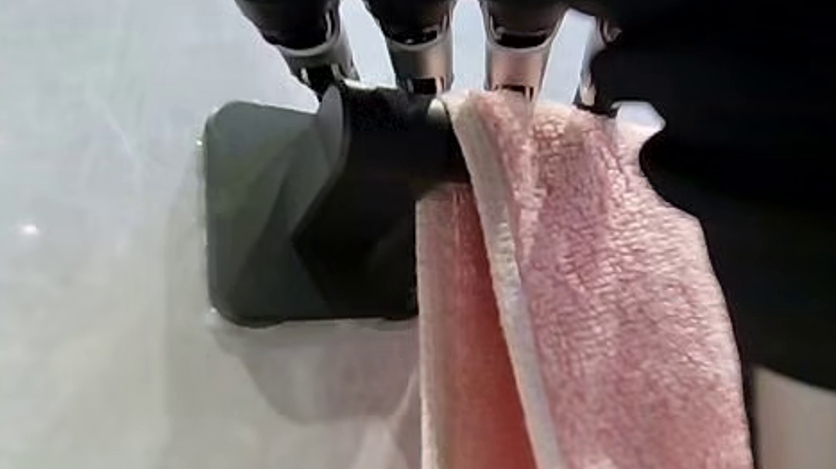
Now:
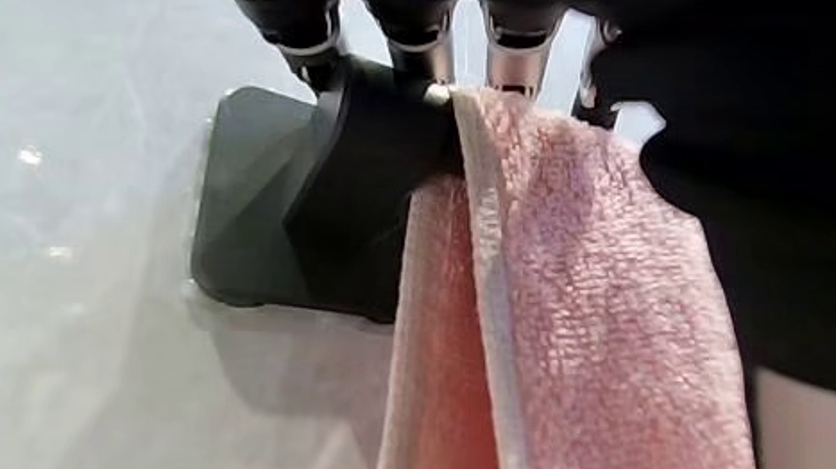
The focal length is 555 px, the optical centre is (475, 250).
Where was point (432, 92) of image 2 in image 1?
[433, 110]
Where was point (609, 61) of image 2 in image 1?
on the gripper
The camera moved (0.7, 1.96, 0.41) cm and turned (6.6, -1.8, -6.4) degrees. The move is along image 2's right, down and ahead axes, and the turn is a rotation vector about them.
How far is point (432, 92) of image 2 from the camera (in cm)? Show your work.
In image 1: (433, 110)
Lens distortion: small
Without the rotation = (433, 110) rotated by (-6.6, 1.8, 6.4) degrees = (463, 174)
Disparity in y = 174 - 92 = 82 px
Pixels from centre = 174 - 250 = -76 px
Depth = (focal length * move down - pixels from centre * move ahead) / disparity = (555 * 1.96 - (-76) * 0.41) / 82 = (1087.8 - (-31.16)) / 82 = 1118.96 / 82 = 13.6 cm
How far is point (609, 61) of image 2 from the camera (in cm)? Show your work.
In image 1: it moves with the camera, so can't triangulate
Depth by eye ≈ 6.2 cm
